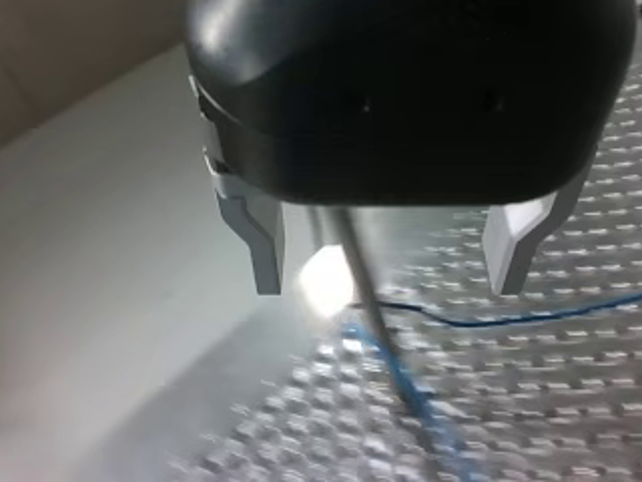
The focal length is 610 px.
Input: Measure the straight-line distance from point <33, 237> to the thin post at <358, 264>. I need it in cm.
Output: The distance is about 163.1 cm.
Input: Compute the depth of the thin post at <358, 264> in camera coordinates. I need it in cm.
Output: Close to 37.5 cm.
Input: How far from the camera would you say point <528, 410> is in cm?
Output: Looks like 27.7 cm.
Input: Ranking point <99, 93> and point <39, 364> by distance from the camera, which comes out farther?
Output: Point <99, 93>.
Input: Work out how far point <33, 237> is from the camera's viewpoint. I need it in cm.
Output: 177.2 cm from the camera.
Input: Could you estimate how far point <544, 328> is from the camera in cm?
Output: I'd estimate 30.7 cm.
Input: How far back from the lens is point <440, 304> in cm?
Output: Maybe 33.5 cm.
